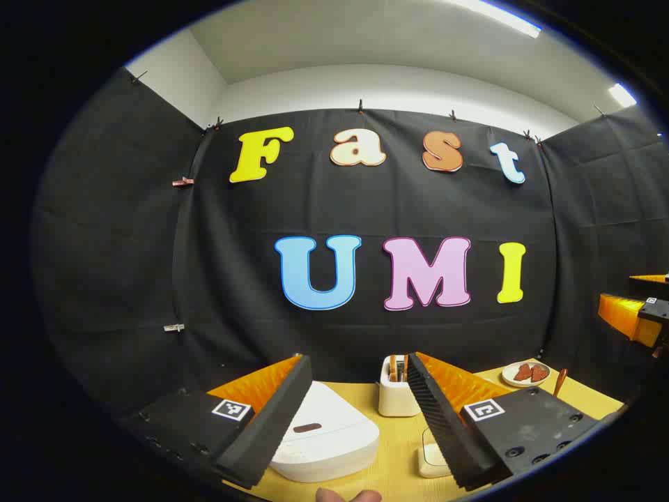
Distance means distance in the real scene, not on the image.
Input: Distance between the point at <517, 192> and the point at <304, 215> please
Output: 984 millimeters
Input: Distance between the point at <390, 213> and the point at <187, 274> please
Output: 925 millimeters
Input: Distance between the point at <234, 183> and the point at <228, 367> please
Output: 947 millimeters
Input: depth of the point at <390, 213>
Output: 819 millimeters
Input: i need the depth for the point at <187, 274>
Output: 844 millimeters
Input: please estimate depth for the point at <517, 192>
Output: 750 millimeters
Input: Is the gap between the camera and the point at <234, 183> smaller than 370 millimeters? Return a boolean.
Output: False
Input: Tell me how far into the scene the point at <530, 265> sits, measured from the camera.
Output: 720 millimeters
